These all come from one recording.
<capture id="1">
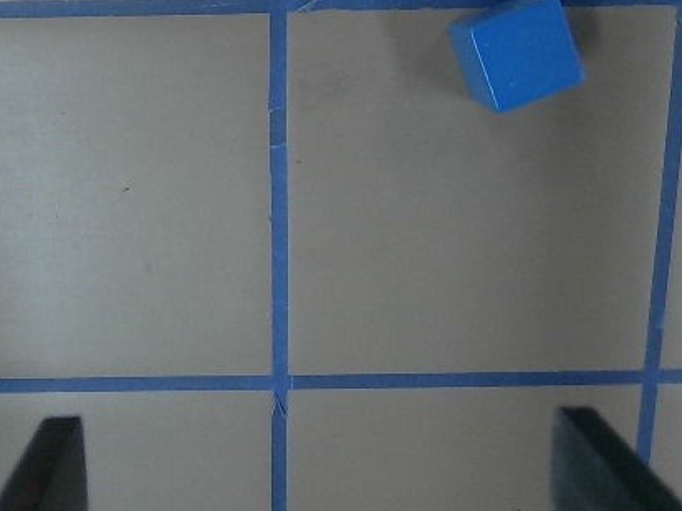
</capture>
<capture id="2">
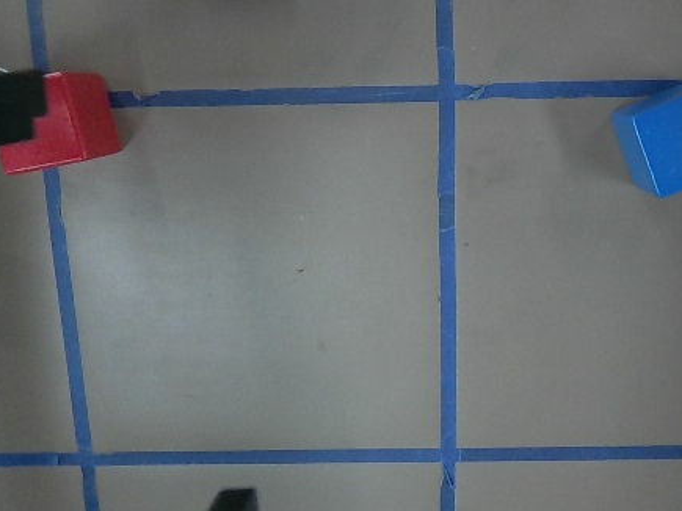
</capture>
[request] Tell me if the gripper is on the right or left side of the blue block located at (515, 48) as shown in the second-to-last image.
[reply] Left
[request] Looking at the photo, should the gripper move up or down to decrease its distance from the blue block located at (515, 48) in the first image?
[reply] Up
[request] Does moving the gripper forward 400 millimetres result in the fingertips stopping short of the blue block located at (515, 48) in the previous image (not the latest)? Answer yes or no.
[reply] No
